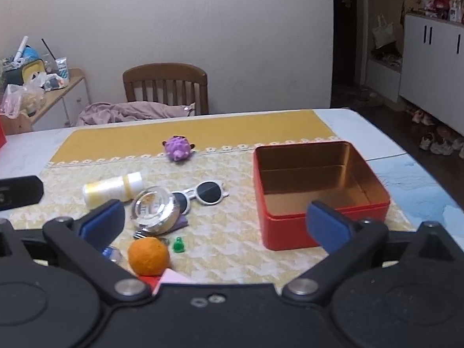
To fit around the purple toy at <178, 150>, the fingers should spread 2 inches.
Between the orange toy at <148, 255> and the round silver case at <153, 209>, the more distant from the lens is the round silver case.
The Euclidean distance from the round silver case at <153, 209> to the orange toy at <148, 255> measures 4 inches.
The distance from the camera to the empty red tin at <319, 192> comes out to 18 inches.
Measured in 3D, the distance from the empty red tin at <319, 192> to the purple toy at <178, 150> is 11 inches.
